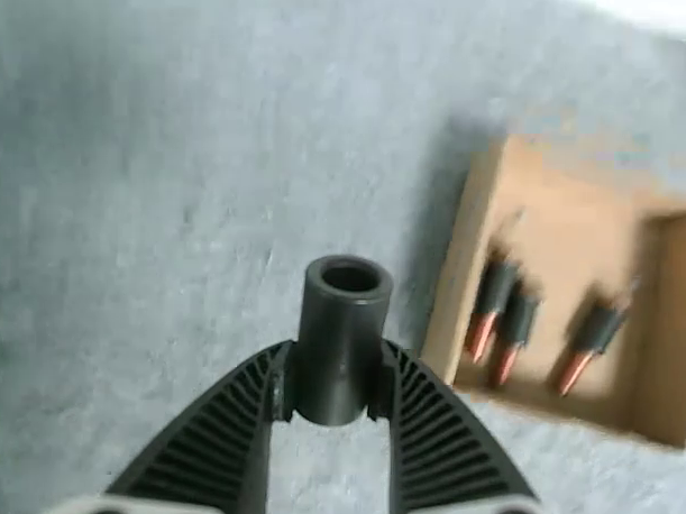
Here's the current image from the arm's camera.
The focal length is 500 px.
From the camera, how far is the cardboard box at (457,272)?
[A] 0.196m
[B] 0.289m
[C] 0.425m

[B]

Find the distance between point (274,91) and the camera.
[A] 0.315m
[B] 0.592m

[A]

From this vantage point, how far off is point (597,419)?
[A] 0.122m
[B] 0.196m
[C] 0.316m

[C]

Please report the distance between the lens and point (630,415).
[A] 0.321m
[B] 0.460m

[A]

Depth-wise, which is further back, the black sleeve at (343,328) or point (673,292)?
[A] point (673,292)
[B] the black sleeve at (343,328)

[A]

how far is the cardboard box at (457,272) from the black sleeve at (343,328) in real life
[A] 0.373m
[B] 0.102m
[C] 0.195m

[C]

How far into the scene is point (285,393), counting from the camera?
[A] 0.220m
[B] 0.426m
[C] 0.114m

[C]

